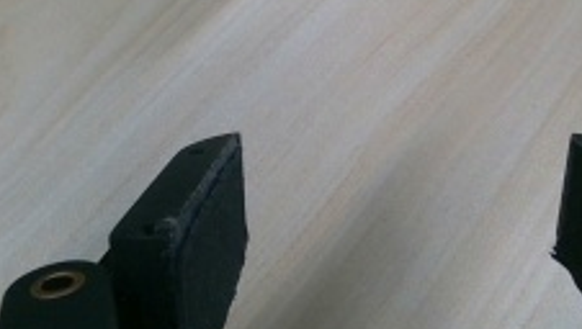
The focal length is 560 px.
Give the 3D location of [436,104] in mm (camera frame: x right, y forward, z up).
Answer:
(47, 177, 20)

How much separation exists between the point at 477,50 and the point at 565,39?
1.35 inches

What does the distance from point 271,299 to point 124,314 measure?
8.5 centimetres

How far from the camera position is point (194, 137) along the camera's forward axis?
0.555ft

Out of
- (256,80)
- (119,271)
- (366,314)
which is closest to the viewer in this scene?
(119,271)

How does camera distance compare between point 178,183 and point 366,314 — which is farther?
point 366,314

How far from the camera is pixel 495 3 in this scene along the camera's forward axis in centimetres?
19.2

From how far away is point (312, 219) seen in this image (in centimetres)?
16.3

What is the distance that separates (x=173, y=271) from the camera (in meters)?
0.072

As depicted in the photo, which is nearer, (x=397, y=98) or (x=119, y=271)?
(x=119, y=271)

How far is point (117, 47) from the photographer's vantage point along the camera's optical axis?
178mm

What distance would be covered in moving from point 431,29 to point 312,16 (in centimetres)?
4.1

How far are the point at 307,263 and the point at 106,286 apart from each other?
0.308ft

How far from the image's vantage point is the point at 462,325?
154 mm

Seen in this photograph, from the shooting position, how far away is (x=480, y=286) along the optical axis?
158 millimetres

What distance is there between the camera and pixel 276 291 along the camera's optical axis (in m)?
0.156

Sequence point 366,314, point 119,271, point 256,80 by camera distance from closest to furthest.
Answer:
point 119,271, point 366,314, point 256,80

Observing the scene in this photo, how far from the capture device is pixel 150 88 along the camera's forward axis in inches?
6.84

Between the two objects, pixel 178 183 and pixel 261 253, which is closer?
pixel 178 183

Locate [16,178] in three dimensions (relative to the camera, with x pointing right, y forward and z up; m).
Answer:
(-0.074, 0.163, -0.004)

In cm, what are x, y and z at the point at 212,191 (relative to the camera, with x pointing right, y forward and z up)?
(-1.1, 8.4, -0.4)

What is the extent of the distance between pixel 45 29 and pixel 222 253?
12.3 centimetres

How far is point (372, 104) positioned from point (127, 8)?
0.084 metres
